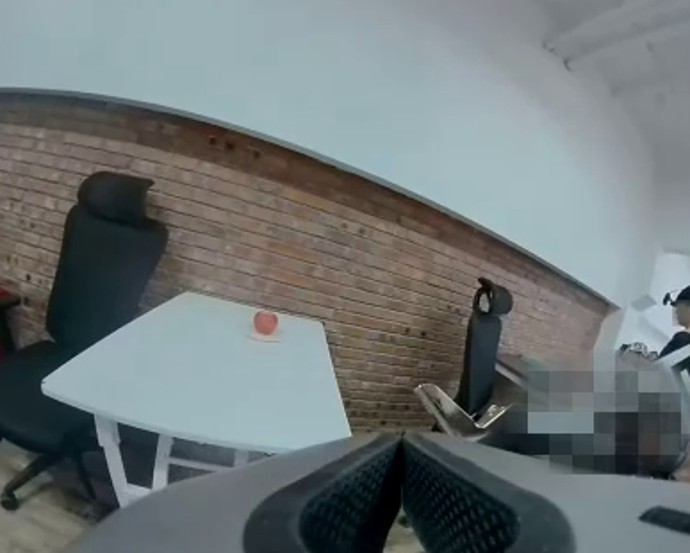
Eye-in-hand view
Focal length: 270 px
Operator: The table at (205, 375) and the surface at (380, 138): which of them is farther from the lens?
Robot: It's the surface at (380, 138).
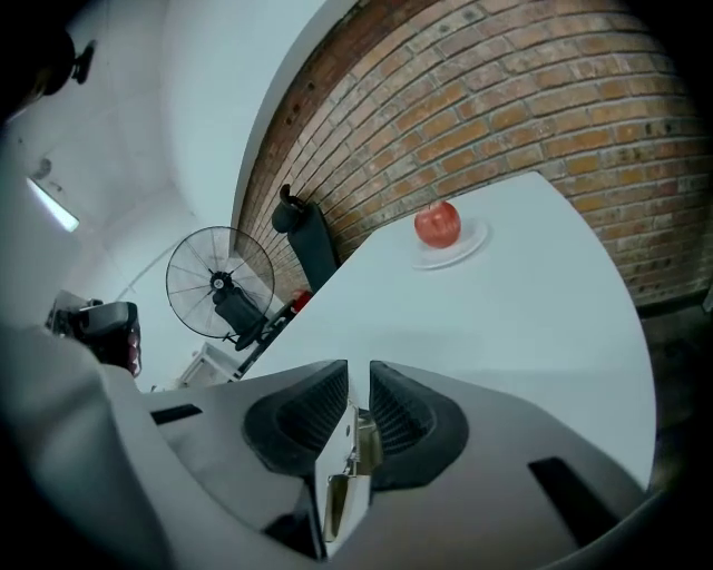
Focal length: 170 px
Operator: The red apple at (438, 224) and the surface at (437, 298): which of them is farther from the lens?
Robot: It's the red apple at (438, 224).
